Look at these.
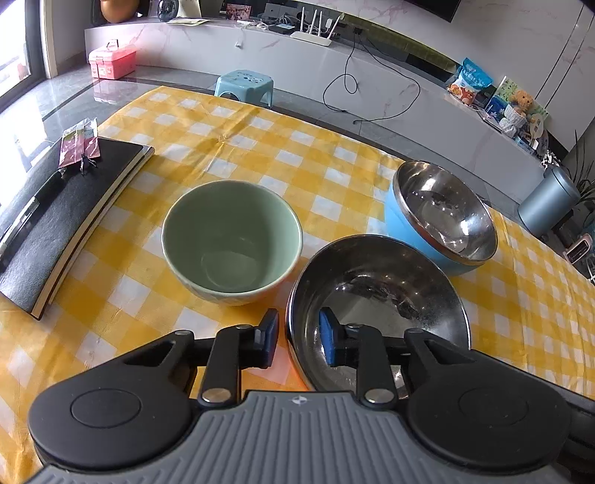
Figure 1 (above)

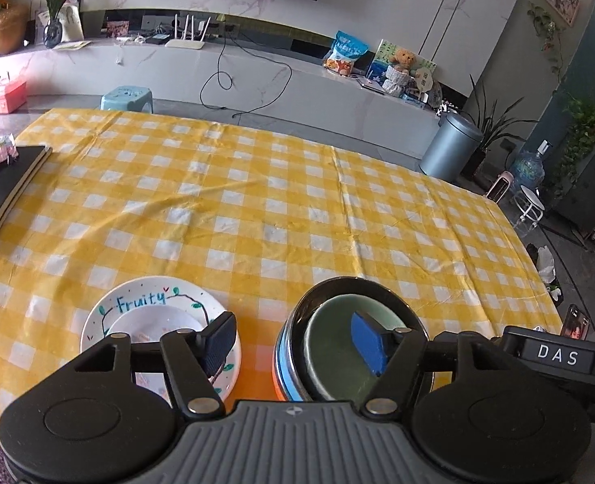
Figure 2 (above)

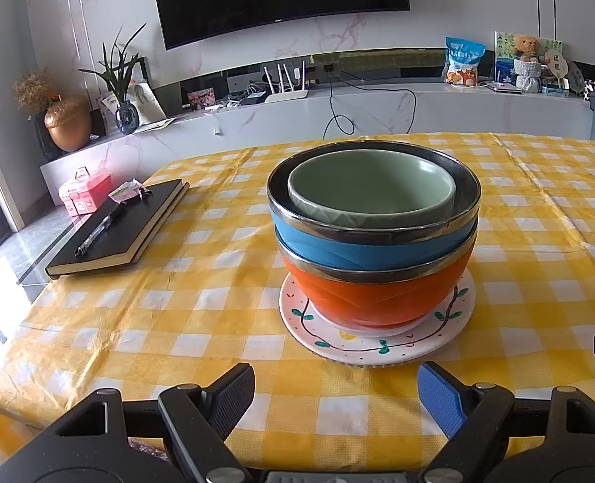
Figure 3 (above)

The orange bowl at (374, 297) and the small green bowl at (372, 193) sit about 7.5 cm from each other.
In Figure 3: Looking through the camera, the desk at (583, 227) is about 31.1 cm away.
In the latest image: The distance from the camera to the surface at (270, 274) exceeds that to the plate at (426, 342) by 11.6 cm.
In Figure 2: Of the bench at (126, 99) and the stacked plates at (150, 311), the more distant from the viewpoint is the bench.
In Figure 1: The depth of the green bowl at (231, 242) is 21.2 cm.
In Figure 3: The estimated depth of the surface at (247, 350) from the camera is 25.6 cm.
